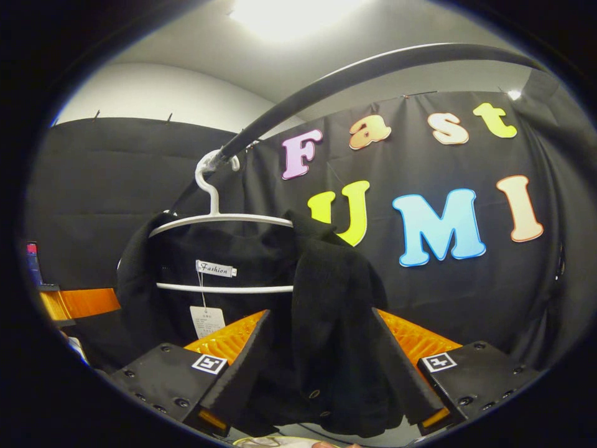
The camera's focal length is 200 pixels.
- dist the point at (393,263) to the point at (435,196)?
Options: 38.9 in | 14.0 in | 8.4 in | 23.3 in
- 14.0 in
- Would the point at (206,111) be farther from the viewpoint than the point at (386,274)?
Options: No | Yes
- Yes
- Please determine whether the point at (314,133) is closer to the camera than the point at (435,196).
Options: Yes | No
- No
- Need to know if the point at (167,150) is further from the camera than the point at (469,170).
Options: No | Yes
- Yes
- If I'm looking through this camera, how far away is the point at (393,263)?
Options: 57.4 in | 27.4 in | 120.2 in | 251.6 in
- 27.4 in
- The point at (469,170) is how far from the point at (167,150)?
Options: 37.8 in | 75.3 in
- 75.3 in
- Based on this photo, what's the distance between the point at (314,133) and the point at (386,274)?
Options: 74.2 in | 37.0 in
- 37.0 in
